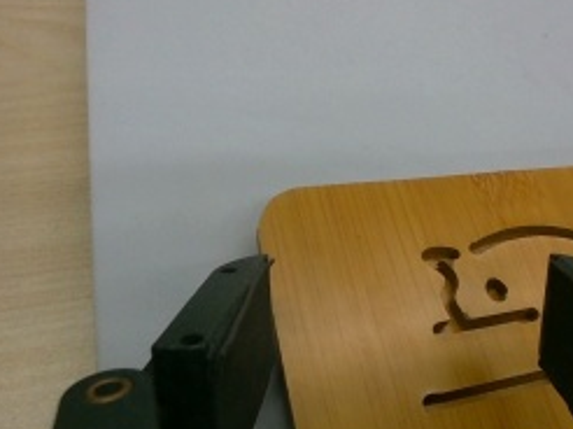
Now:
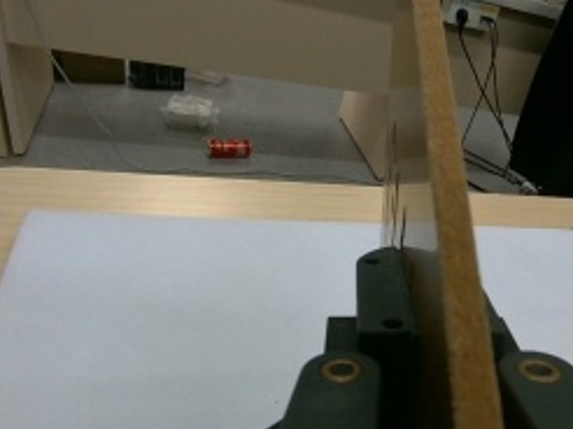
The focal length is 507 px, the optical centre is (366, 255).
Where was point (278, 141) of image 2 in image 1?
out of view
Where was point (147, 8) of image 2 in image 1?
out of view
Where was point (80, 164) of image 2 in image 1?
out of view
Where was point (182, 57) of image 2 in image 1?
out of view
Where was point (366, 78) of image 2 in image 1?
out of view
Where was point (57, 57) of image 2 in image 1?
out of view
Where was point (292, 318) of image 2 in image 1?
out of view
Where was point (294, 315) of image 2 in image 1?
out of view
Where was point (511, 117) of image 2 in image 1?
out of view
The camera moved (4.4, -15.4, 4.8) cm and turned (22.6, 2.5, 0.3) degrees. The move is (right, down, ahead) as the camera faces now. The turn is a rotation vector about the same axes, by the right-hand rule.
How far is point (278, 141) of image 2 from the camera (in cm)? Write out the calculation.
Same point in image 1: out of view, so can't triangulate
Estimated depth: about 199.1 cm
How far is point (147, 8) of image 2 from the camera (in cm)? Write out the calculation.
Same point in image 1: out of view, so can't triangulate
Estimated depth: about 133.7 cm
